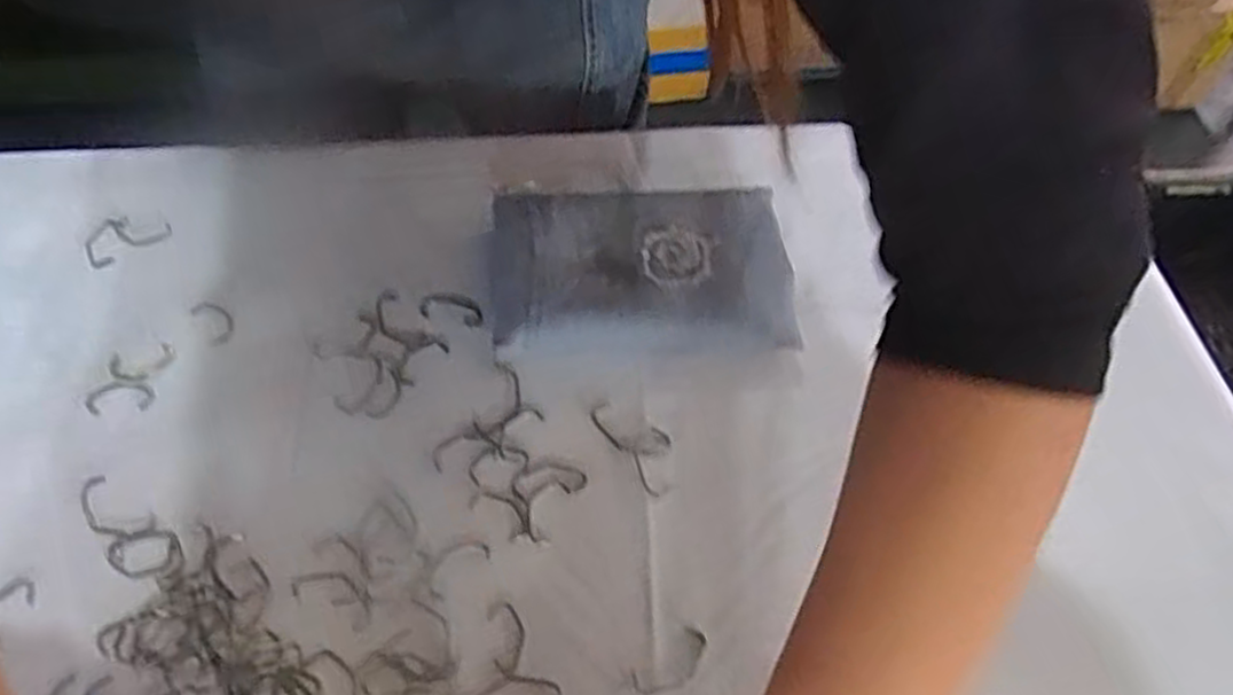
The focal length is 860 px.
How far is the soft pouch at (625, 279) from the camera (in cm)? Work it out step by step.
Endpoints: (488, 275), (792, 267)
Actual size ~ 17.2 cm
Size in the image = sqrt((792 - 488)**2 + (275 - 267)**2) = 304 px
Depth = focal length * actual size / size in the image = 860 * 17.2 / 304 = 48.7 cm
